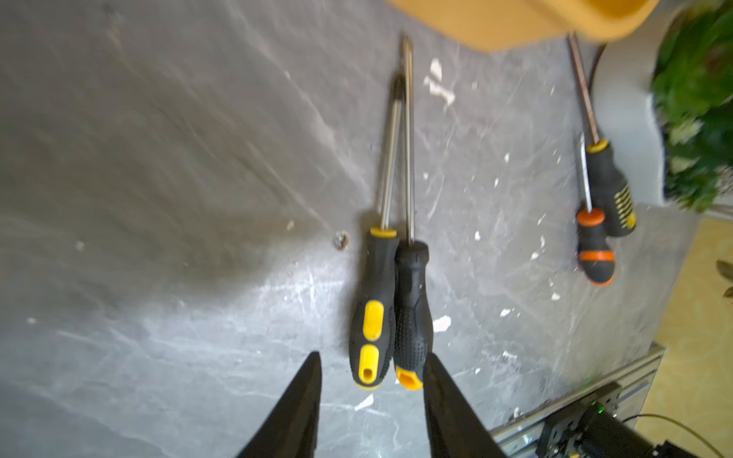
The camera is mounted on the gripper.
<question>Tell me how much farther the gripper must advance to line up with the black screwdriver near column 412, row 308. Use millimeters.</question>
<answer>48 mm.</answer>
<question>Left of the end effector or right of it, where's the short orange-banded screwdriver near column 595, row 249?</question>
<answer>Right.</answer>
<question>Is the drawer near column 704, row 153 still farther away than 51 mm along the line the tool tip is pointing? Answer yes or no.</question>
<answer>I can't see the drawer here.</answer>
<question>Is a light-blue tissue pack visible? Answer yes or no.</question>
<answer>No.</answer>
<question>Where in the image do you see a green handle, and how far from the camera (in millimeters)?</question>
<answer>No green handle in view, so I can't say.</answer>
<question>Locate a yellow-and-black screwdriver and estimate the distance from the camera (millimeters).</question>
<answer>column 370, row 308, 136 mm</answer>
